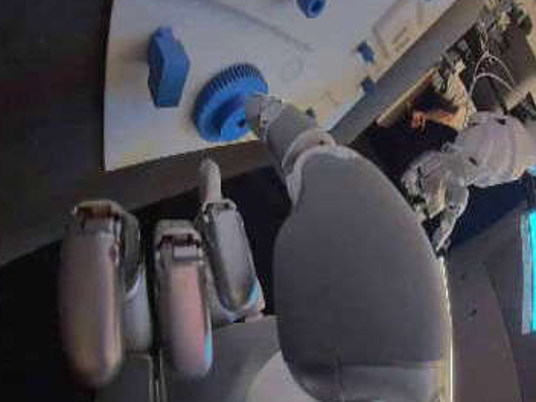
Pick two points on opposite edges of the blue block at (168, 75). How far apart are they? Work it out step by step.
True span ~ 3.1 cm
Edge pixels: (168, 28), (168, 107)
Span in pixels = 107 - 28 = 79 px
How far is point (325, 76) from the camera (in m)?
0.21
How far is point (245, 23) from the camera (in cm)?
9.9
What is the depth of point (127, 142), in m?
0.12
